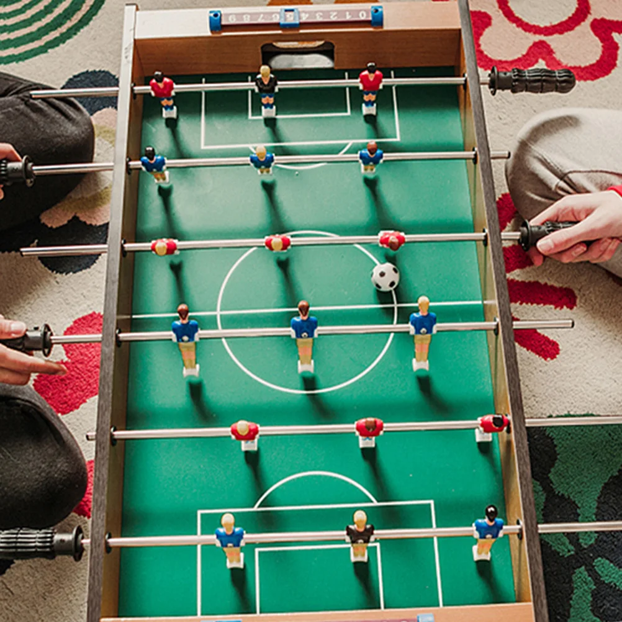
| object width the player figurine with blond hair seen at (422, 333) (centimeters) | 2.0 |
| the red player figurine seen at (370, 87) grasp width (centimeters) | 2.2 |
| the player figurine with blond hair seen at (422, 333) span (centimeters) | 6.4 |
| sensor-to-metal rod seen at (319, 331) distance (centimeters) | 103.4 |
| the metal rod seen at (319, 331) est. width (centimeters) | 0.7 |
| the player figurine with blond hair seen at (422, 333) depth (centimeters) | 103.3 |
